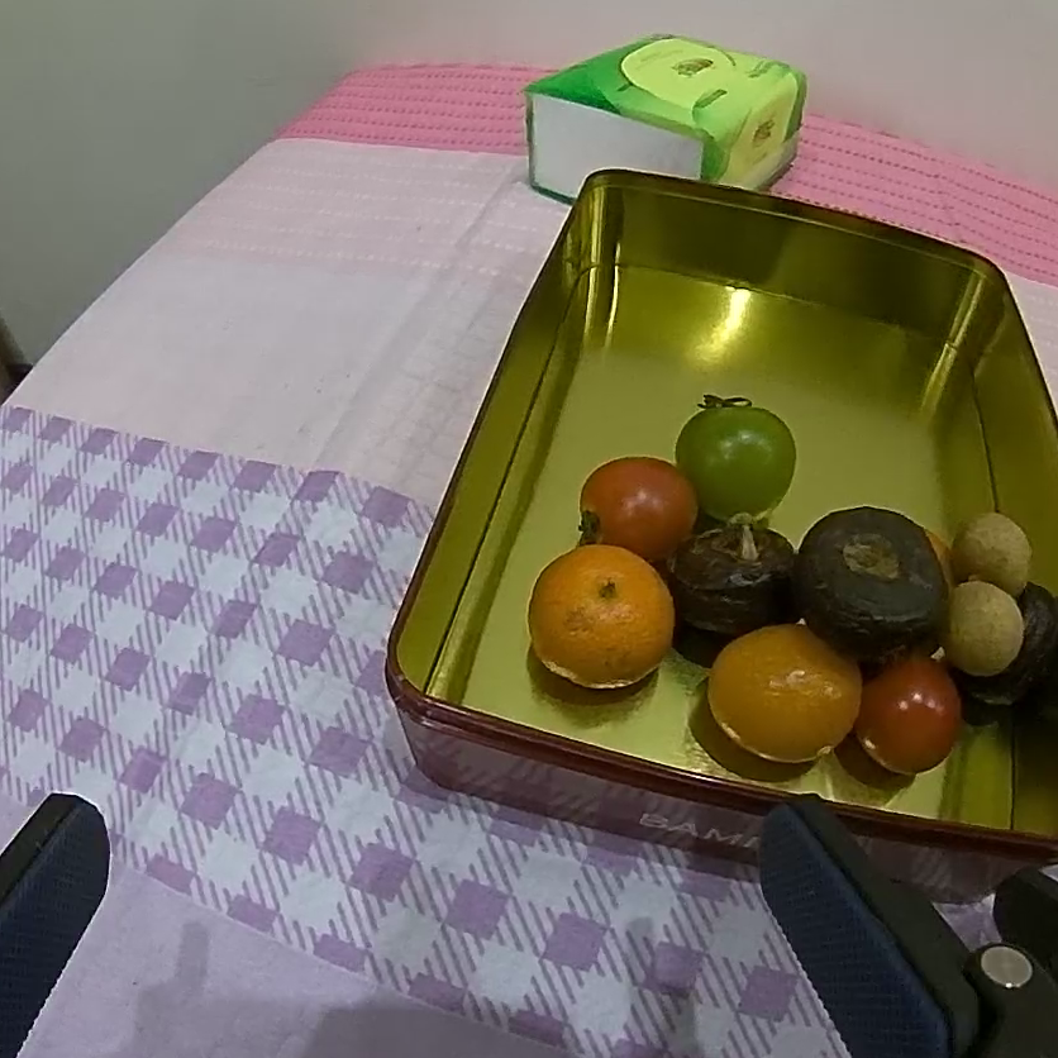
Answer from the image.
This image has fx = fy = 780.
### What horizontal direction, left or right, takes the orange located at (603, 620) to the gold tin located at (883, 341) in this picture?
right

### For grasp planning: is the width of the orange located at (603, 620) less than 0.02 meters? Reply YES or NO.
NO

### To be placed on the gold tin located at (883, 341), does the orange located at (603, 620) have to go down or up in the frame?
up

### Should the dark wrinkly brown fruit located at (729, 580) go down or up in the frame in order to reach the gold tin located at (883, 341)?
up

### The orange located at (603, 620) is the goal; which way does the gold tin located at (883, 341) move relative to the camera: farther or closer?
closer

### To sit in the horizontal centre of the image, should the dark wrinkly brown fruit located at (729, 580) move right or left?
left

